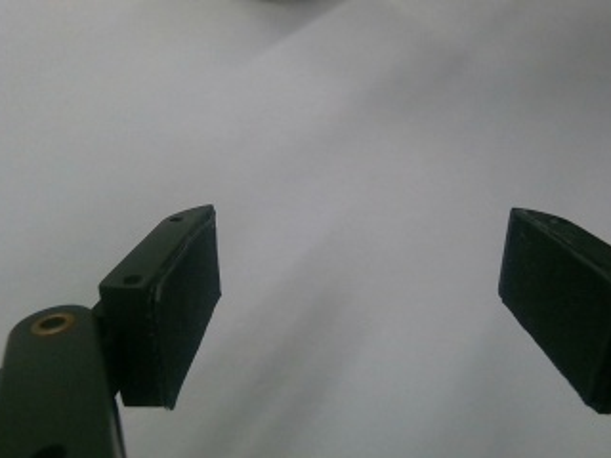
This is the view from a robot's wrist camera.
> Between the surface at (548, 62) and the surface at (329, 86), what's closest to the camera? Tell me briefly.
The closer one is the surface at (329, 86).
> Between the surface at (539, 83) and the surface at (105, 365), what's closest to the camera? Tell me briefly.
The closer one is the surface at (105, 365).
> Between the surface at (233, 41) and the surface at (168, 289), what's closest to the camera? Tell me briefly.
The closer one is the surface at (168, 289).
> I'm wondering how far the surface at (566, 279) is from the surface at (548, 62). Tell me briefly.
Approximately 26.8 centimetres.
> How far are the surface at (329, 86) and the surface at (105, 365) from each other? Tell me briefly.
Around 21.1 centimetres, point to point.
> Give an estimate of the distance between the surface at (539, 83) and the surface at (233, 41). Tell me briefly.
19.8 centimetres or so.
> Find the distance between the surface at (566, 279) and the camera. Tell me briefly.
Roughly 7.3 centimetres from the viewpoint.
